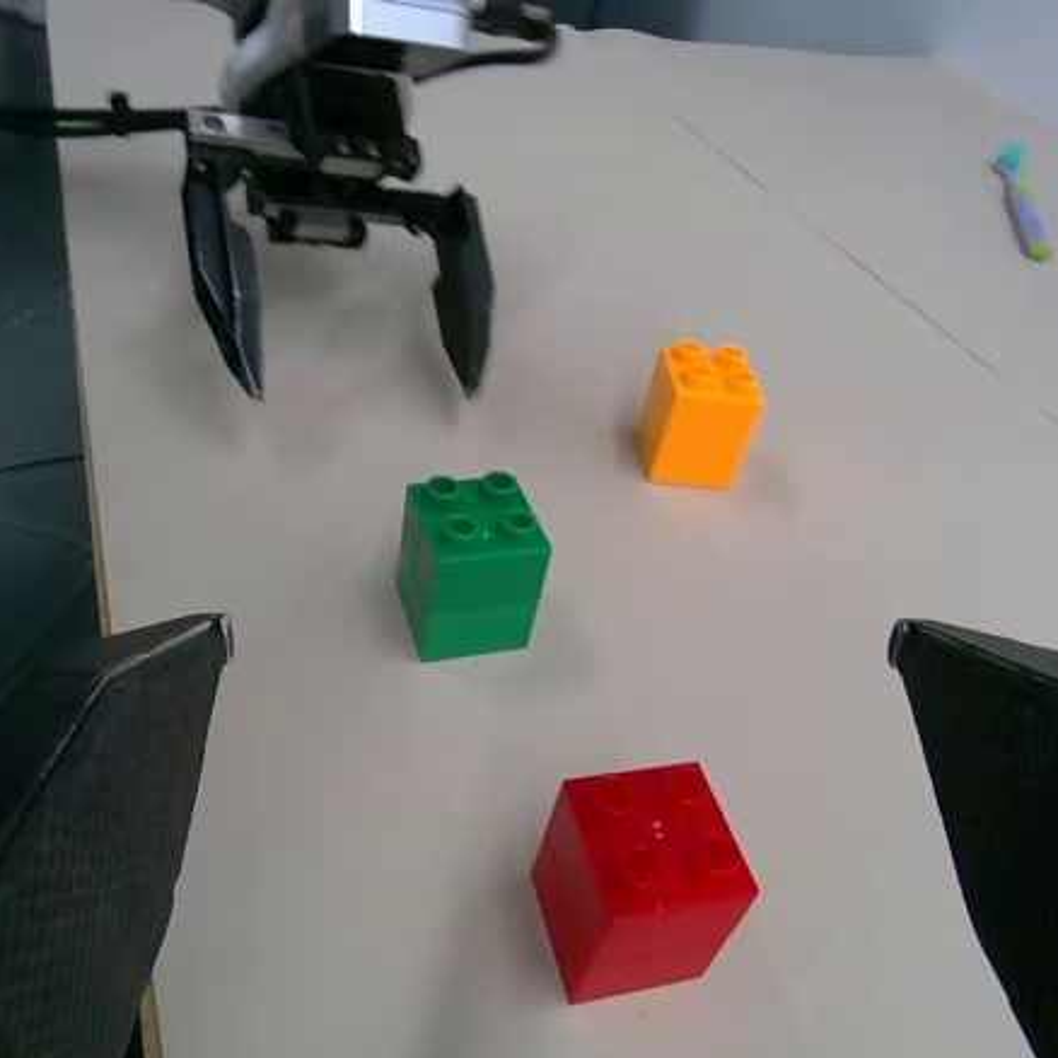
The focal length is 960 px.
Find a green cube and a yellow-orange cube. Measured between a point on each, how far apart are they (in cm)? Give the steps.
Green cube: at (472, 559), depth ~ 23.7 cm
Yellow-orange cube: at (699, 409), depth ~ 31.2 cm
Gap in the image plane ~ 8.6 cm
Depth gap = 31.2 - 23.7 = 7.5 cm
Total distance = sqrt(gap in the image plane**2 + depth gap**2) = sqrt(8.6**2 + 7.5**2) = 11.4 cm
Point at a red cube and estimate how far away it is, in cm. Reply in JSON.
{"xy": [643, 878], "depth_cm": 17.7}
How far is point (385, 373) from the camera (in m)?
0.35
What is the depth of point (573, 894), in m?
0.19
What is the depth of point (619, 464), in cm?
33.5
